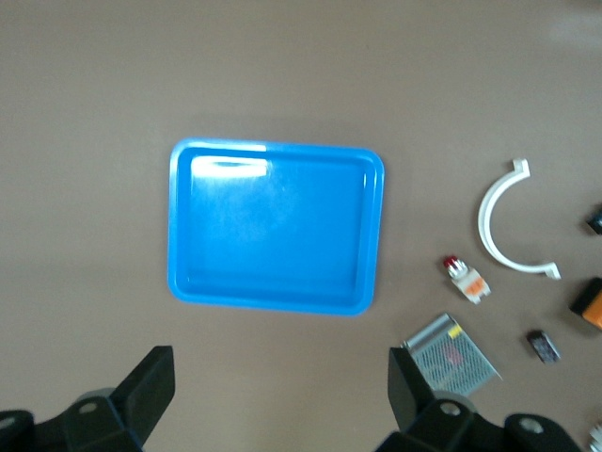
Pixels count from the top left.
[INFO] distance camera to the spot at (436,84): 57.0 centimetres
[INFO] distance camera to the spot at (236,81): 58.0 centimetres
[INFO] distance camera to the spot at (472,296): 58.1 centimetres
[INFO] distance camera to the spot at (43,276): 62.9 centimetres
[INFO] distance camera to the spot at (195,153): 58.6 centimetres
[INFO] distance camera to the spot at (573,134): 57.1 centimetres
